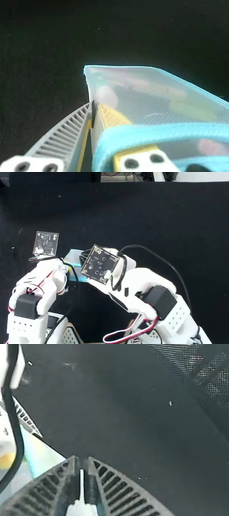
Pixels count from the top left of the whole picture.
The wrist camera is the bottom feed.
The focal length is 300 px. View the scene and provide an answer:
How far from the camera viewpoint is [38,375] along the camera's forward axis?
424mm

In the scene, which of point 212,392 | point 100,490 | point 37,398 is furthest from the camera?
point 212,392

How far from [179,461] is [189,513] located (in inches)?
2.94

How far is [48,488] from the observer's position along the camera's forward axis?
113mm

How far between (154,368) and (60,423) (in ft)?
0.74

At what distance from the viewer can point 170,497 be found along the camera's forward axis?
1.318 ft

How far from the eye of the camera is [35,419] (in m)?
0.38

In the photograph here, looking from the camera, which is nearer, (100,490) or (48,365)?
(100,490)

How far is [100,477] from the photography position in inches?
4.78

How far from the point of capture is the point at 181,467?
0.43 metres

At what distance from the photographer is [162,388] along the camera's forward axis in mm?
512

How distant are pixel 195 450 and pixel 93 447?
0.17 m

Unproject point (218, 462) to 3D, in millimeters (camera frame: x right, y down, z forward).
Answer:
(160, 49, 468)

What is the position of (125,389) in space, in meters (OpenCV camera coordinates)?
(0.018, -0.065, 0.476)

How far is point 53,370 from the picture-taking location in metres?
0.44

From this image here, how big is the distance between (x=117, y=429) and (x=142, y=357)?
0.18 m

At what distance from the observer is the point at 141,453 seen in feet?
1.38

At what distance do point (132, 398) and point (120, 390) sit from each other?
22 millimetres

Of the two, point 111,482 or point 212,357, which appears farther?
point 212,357

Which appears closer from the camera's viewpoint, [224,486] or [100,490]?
[100,490]

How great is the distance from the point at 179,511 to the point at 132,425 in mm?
133

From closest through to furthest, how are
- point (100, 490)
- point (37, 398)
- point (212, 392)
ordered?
point (100, 490), point (37, 398), point (212, 392)

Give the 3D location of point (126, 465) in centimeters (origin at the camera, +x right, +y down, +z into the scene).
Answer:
(1.6, 4.8, 40.0)
